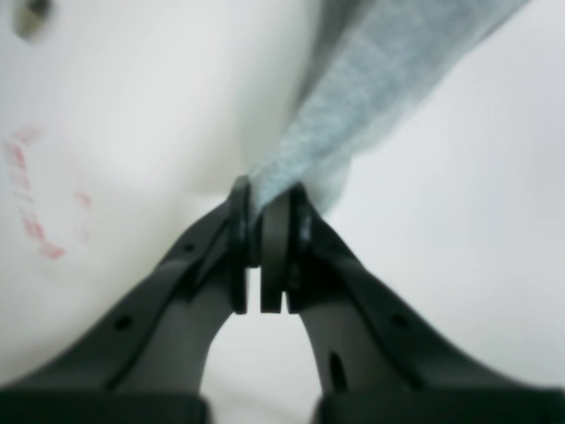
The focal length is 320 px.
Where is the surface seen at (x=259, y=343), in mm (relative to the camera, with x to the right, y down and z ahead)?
(-18, 103, 248)

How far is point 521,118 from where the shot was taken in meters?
0.203

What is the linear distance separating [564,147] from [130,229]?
33.3cm

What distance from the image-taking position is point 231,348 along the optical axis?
0.255m

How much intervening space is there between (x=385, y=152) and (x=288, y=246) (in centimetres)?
16.0

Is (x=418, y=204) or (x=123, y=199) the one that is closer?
(x=418, y=204)

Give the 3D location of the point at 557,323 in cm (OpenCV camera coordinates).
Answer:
(16.1, 6.5, 19.3)

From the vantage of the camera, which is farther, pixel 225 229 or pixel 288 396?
pixel 288 396

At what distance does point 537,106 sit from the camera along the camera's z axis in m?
0.201

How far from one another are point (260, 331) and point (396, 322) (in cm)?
20.2

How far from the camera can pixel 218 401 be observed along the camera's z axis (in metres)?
0.251

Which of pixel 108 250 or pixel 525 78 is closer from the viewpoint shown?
pixel 525 78

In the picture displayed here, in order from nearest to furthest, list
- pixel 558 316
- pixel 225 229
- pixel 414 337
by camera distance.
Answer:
pixel 414 337
pixel 225 229
pixel 558 316

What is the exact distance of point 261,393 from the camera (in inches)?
9.54

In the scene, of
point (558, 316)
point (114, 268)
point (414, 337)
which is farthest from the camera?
point (114, 268)

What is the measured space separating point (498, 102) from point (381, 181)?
8.4 cm

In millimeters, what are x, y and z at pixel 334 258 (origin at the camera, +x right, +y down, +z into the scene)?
(13, 12, 84)

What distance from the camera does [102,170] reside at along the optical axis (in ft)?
1.056

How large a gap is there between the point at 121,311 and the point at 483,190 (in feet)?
0.713

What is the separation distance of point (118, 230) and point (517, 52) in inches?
13.47

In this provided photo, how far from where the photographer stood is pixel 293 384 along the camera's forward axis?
0.236m

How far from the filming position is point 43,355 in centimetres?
31.4

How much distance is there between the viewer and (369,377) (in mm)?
62
